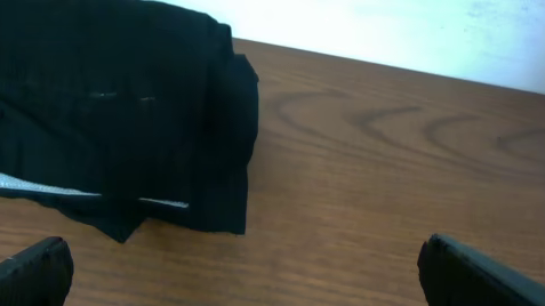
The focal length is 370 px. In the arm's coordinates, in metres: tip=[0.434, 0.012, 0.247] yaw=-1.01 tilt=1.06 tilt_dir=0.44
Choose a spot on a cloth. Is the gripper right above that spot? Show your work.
Cloth: pixel (80, 111)
Going straight down, the gripper lands: below the picture
Error right in the picture ≈ -0.115 m
Error up in the picture ≈ 0.176 m
Picture right, in the arm's axes = (cos(yaw), sin(yaw)) = (cos(-1.01), sin(-1.01)) = (0.532, -0.847)
Picture up, in the arm's axes = (-sin(yaw), cos(yaw)) = (0.847, 0.532)
Move = error right × picture right + error up × picture up = -0.115 × (0.532, -0.847) + 0.176 × (0.847, 0.532) = (0.088, 0.191) m
New position = tip + move = (0.434, 0.012) + (0.088, 0.191) = (0.522, 0.203) m
Length of the move = √(0.088² + 0.191²) = 0.210 m
Lined up (within 0.02 m)? 0.210 ≥ 0.02, so no
